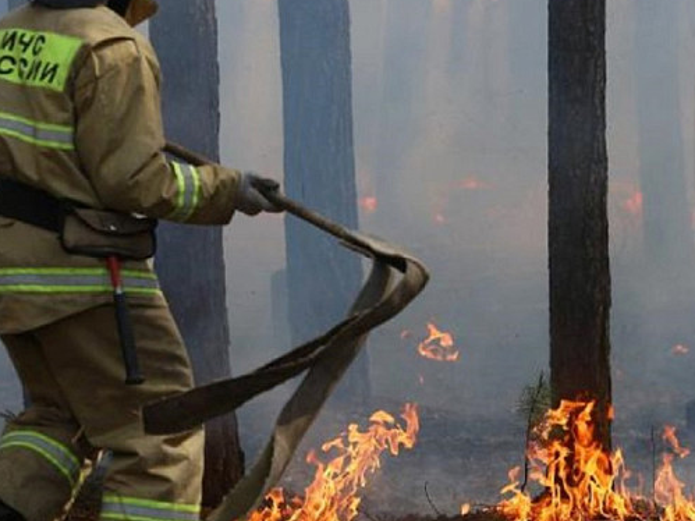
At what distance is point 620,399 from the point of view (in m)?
16.1

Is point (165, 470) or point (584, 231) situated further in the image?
point (584, 231)

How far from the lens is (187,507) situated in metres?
4.98

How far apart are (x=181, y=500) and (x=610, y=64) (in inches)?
1090

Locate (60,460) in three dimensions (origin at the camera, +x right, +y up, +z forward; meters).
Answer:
(-0.90, -0.63, 5.04)

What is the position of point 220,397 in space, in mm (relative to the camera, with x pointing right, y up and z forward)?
(-366, -397, 4598)

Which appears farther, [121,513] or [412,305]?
[412,305]

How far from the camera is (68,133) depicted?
4.90 metres

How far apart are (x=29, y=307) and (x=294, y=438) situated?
93 centimetres

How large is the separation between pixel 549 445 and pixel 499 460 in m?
4.87

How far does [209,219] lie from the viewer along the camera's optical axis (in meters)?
5.00

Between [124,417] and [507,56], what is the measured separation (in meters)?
30.8

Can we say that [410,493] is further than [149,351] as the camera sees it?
Yes

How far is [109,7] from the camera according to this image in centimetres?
525

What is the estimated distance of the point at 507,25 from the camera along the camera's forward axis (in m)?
34.5

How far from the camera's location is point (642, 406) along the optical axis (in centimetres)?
1540

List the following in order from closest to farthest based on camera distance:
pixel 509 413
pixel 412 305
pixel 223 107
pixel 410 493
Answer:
pixel 410 493 → pixel 509 413 → pixel 412 305 → pixel 223 107

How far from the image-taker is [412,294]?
5043mm

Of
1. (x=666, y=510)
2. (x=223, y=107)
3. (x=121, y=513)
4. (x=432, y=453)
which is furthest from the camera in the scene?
(x=223, y=107)

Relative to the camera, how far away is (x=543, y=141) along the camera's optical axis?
101 ft

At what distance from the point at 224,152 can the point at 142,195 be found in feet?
70.6

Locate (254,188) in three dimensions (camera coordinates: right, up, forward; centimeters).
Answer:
(-30, 23, 504)

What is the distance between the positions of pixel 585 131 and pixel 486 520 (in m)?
1.87
